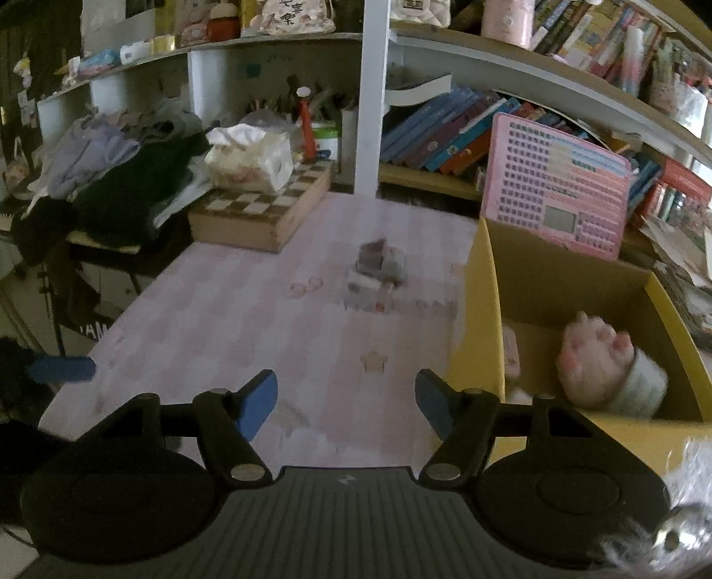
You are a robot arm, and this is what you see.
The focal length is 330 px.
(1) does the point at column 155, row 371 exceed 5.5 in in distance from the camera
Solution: Yes
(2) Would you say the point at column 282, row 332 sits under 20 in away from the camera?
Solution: Yes
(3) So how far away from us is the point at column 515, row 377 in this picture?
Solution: ~11.0 in
